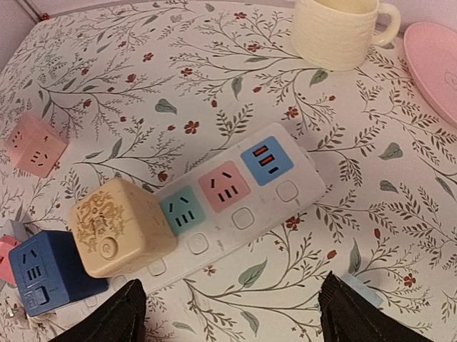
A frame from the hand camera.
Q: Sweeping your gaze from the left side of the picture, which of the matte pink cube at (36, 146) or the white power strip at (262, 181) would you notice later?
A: the white power strip
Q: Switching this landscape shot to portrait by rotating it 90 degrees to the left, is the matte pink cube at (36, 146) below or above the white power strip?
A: below
